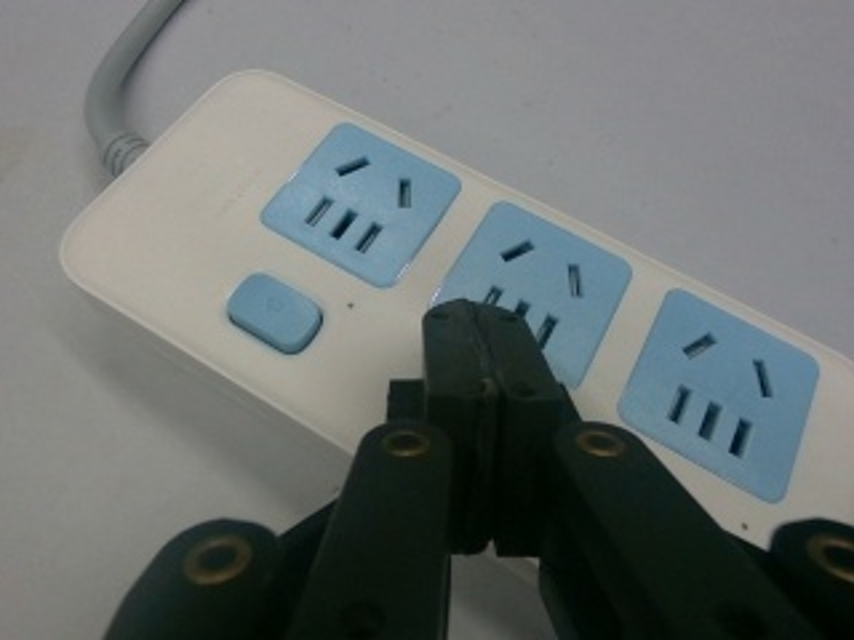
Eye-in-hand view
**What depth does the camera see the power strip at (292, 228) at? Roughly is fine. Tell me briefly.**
Looks like 13 centimetres.

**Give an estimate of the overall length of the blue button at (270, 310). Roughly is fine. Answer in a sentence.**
It's about 2 centimetres long.

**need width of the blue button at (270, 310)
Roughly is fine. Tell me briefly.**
1 centimetre, roughly.

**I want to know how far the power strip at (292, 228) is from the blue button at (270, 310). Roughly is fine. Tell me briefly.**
Looks like 2 centimetres.

